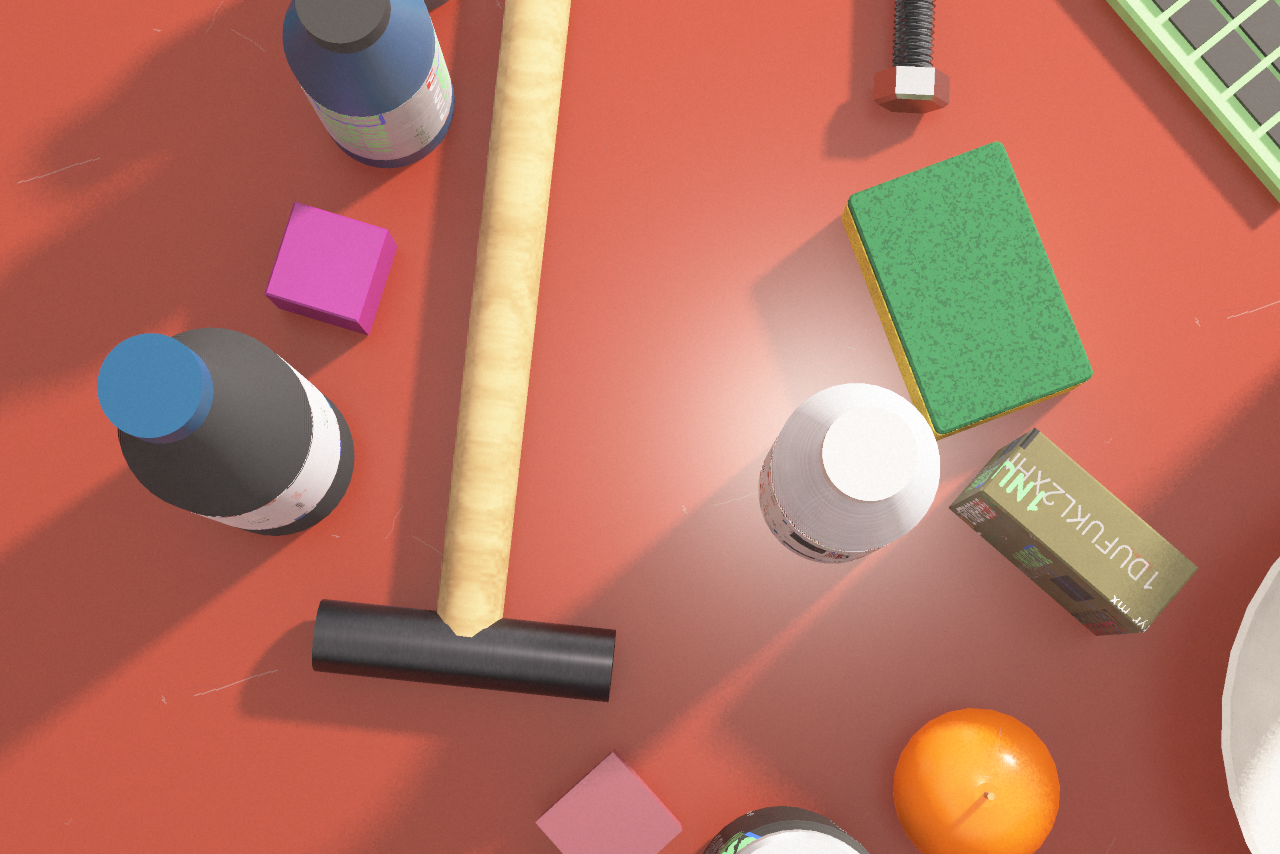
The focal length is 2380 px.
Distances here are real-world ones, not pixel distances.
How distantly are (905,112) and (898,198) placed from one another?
5.3cm

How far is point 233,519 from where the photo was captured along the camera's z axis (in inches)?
31.54

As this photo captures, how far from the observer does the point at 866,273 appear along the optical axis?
89.9cm

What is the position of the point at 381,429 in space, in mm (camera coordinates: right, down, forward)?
(-98, 1, 906)

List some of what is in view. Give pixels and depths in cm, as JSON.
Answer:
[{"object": "sponge", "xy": [965, 291], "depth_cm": 87.5}]

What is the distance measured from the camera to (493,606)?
2.879 ft

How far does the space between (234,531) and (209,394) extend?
223mm

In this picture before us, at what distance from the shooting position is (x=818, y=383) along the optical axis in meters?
0.907

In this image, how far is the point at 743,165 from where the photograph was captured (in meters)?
0.916

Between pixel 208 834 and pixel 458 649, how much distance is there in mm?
120

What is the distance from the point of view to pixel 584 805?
85.4 cm

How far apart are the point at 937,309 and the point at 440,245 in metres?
0.192

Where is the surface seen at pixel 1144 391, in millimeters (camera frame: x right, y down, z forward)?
(192, -14, 906)

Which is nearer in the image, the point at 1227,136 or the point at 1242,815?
the point at 1242,815

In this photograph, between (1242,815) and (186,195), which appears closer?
(1242,815)

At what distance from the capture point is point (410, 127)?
2.836 ft

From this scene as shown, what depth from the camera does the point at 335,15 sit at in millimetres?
775
